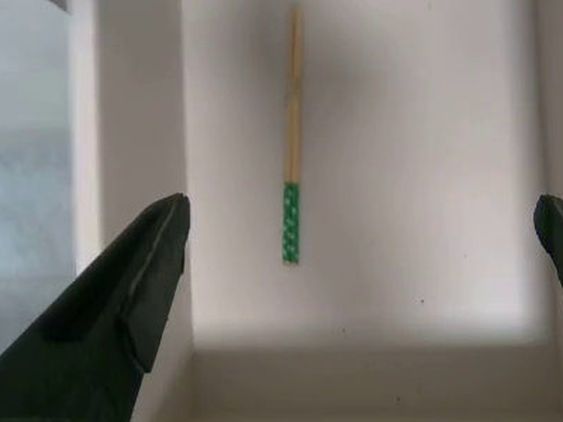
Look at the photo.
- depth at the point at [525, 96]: 36 centimeters
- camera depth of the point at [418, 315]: 38 centimeters
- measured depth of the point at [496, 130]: 36 centimeters
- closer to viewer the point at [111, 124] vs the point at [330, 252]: The point at [111, 124]
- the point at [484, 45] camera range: 36 centimeters
